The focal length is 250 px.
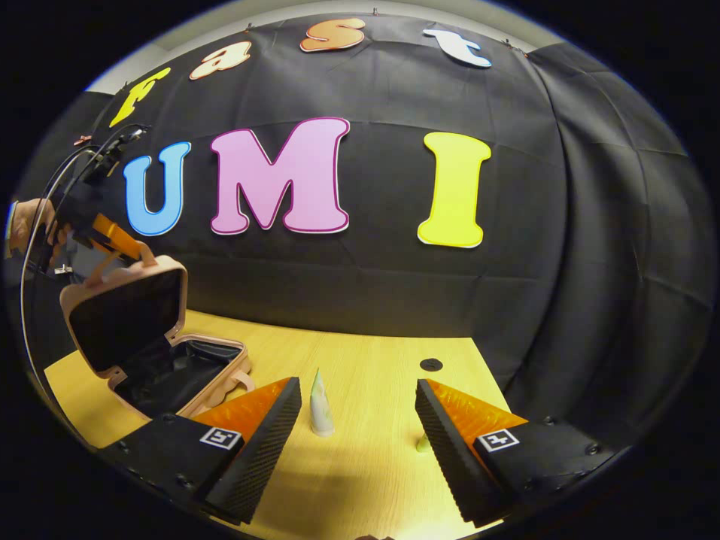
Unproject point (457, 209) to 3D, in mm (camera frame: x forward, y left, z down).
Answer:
(494, -218, -155)

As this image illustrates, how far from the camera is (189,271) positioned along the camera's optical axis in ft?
1.961

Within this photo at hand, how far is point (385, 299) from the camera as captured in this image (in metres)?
0.584

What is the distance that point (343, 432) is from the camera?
31.1 cm

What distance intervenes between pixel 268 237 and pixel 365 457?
0.546 meters

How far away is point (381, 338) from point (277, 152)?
59.8 centimetres

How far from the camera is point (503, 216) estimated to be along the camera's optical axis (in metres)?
0.494

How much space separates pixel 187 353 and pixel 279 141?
0.636 m

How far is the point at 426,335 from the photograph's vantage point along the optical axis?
0.617 m

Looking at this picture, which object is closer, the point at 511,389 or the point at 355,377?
the point at 355,377

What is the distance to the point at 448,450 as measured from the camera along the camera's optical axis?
67 mm

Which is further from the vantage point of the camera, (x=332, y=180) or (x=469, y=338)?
(x=469, y=338)

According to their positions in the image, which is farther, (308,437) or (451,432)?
(308,437)

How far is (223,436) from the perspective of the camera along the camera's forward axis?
0.058 m

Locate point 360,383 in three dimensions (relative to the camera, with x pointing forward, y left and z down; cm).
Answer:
(45.0, -0.2, 26.7)

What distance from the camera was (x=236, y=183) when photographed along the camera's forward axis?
1.587 ft

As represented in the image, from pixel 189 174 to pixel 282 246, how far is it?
0.367m
